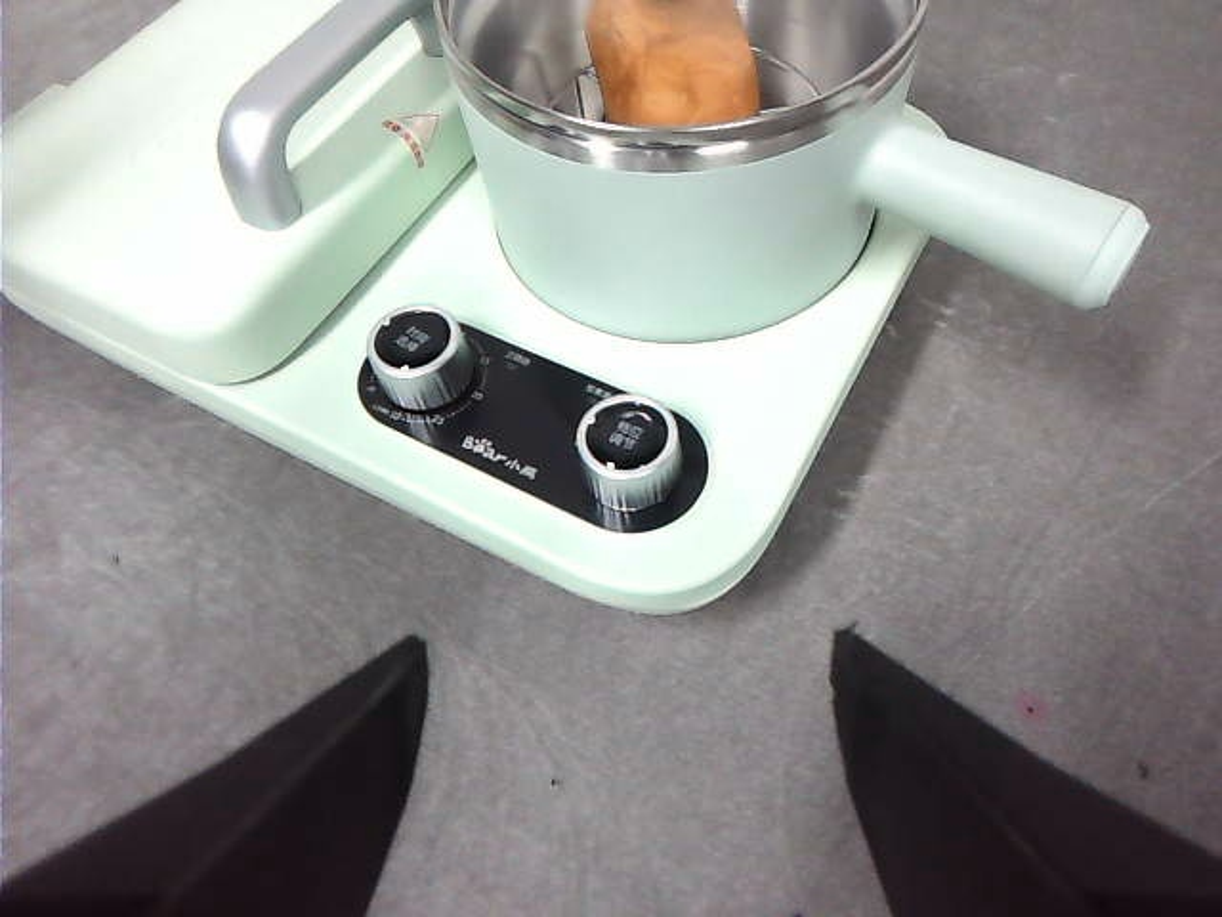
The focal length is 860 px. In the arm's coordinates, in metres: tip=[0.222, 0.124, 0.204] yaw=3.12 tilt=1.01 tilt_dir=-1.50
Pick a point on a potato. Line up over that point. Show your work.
Potato: pixel (671, 60)
Where the gripper would land: (700, 896)
Error right in the picture: about 0.007 m, ignoring height (the point only appears left of the landing spot because of the viewpoint)
Error up in the picture: about 0.215 m
Picture right, in the arm's axes = (cos(yaw), sin(yaw)) = (cos(3.12), sin(3.12)) = (-1.000, 0.022)
Picture up, in the arm's axes = (-sin(yaw), cos(yaw)) = (-0.022, -1.000)
Move = error right * picture right + error up * picture up = 0.007 * (-1.000, 0.022) + 0.215 * (-0.022, -1.000) = (-0.012, -0.215) m
New position = tip + move = (0.222, 0.124) + (-0.012, -0.215) = (0.210, -0.091) m
Length of the move = sqrt((-0.012)^2 + (-0.215)^2) = 0.215 m
Lined up before moving (within 0.02 m)? 0.215 >= 0.02, so no
